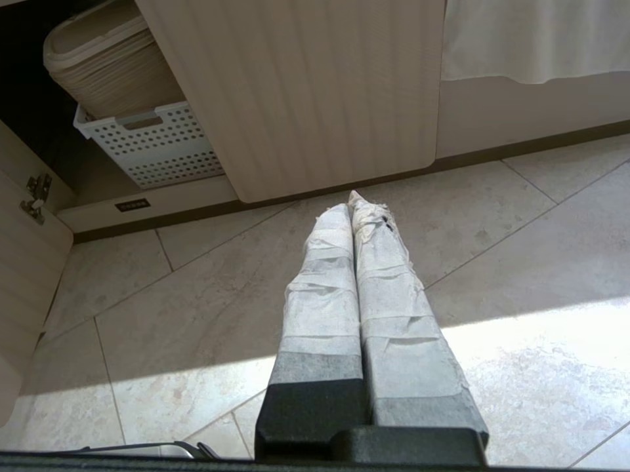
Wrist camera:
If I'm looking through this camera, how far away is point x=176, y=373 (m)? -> Looks like 0.751 m.
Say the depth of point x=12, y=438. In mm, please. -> Estimated at 742 mm.
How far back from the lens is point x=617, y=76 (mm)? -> 718 mm.
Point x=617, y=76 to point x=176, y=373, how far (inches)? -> Estimated: 37.1 in.
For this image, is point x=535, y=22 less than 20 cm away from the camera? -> no
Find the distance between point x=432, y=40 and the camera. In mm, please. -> About 622 mm.
